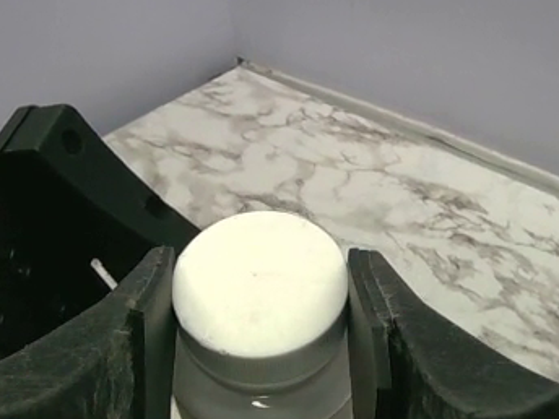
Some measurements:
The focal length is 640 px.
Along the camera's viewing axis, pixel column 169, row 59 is 88.5 centimeters out.
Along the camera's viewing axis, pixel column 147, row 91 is 87.8 centimeters out.
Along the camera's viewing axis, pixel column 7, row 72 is 71.1 centimeters out.
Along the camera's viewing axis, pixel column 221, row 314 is 13.3 centimeters out.
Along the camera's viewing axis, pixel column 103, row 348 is 9.0 centimeters out.
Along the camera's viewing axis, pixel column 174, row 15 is 85.9 centimeters out.
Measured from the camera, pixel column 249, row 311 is 13.4 centimeters away.
